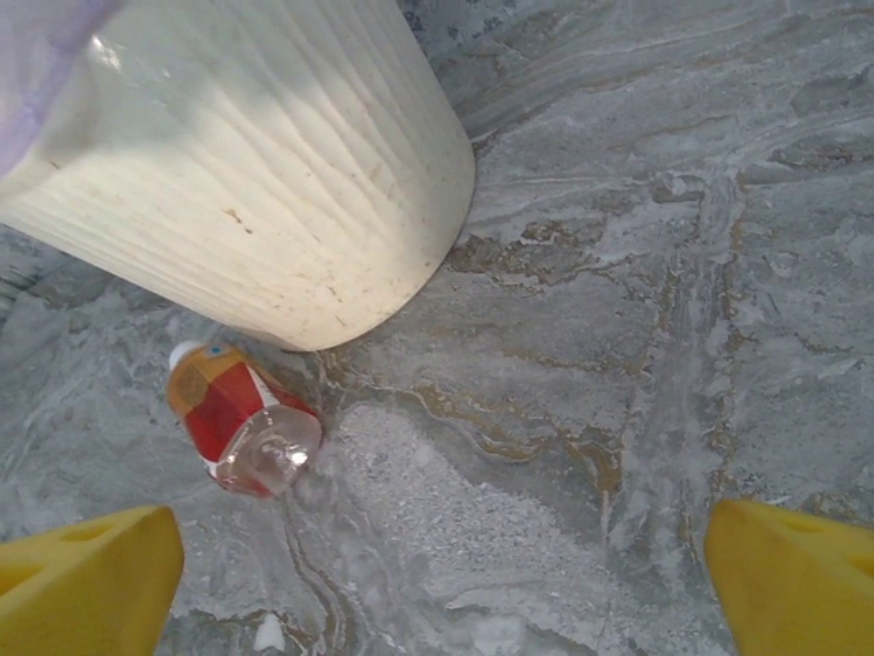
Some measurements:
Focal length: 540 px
For a person standing where the camera is and facing the same way, which hand, right or left, is nearer to the orange-red-labelled bottle near x=253, y=431? -> left
Say the orange-red-labelled bottle near x=253, y=431 is blown rightward. Does it drift toward the edge or the middle of the image? -> the middle
